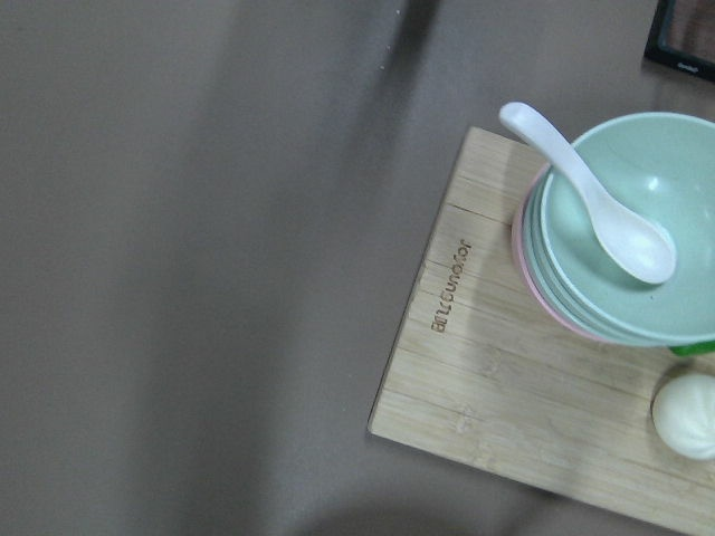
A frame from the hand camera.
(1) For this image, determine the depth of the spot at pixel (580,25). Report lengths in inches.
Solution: 16.3
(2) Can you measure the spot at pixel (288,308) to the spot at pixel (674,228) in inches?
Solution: 10.5
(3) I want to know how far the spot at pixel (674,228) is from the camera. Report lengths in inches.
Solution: 13.2
